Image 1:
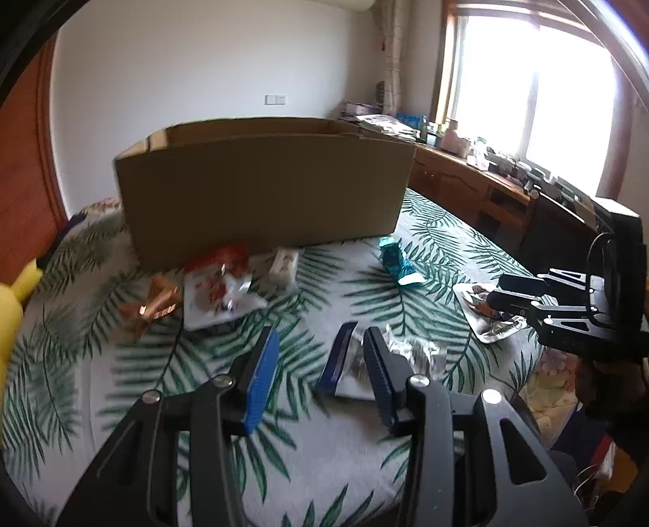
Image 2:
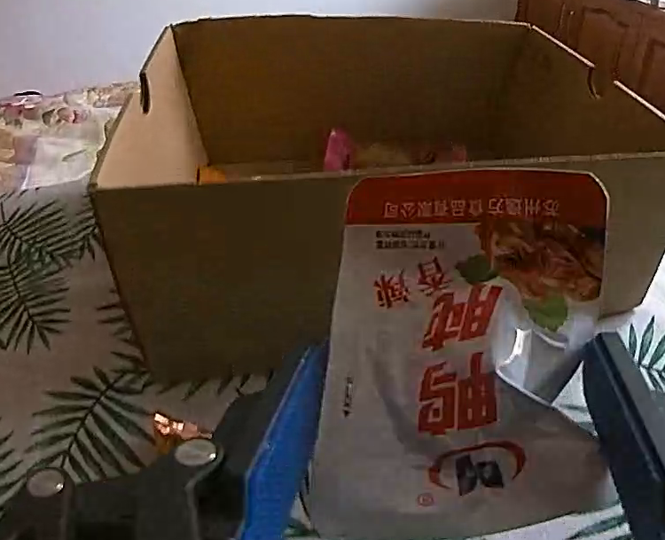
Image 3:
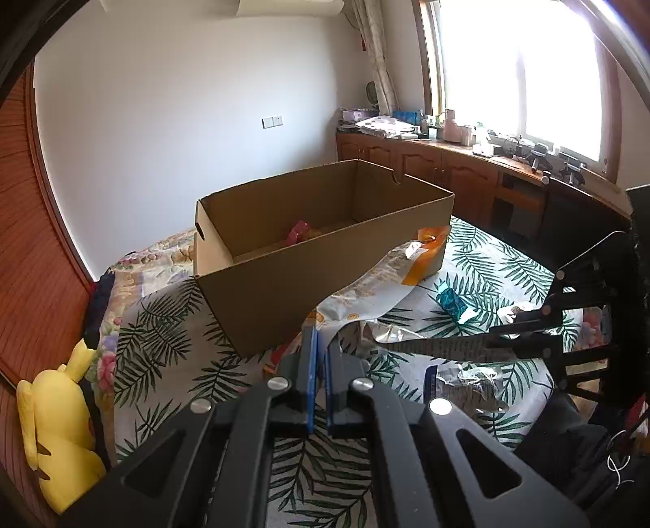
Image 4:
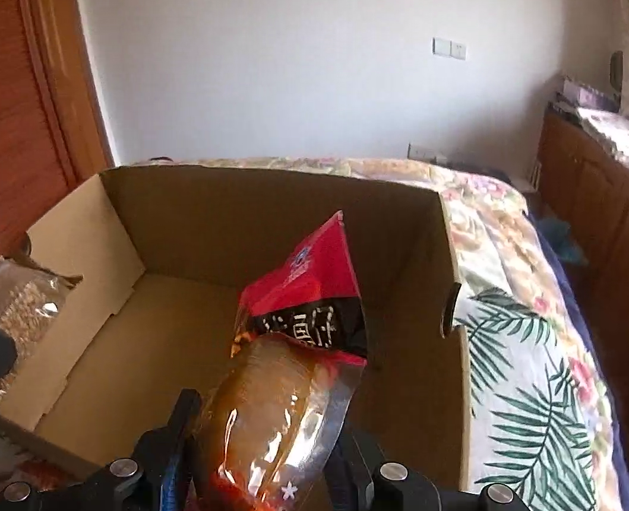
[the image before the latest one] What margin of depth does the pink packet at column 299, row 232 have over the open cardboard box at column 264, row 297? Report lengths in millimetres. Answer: Roughly 193 mm
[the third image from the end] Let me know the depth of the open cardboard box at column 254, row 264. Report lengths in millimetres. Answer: Roughly 235 mm
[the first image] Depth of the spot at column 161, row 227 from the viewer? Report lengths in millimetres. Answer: Roughly 188 mm
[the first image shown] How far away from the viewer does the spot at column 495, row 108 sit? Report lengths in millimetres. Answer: Roughly 1151 mm
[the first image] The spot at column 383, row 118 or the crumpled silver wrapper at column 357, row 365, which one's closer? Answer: The crumpled silver wrapper at column 357, row 365
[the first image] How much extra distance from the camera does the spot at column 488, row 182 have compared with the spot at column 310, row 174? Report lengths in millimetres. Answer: Roughly 790 mm
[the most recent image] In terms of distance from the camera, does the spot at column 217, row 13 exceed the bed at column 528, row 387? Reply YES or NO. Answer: YES
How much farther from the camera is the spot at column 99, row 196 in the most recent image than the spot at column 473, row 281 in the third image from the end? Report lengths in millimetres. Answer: 183 mm
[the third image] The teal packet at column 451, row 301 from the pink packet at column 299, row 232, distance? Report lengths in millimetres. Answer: Roughly 264 mm
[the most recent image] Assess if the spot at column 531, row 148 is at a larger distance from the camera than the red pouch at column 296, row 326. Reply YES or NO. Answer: YES
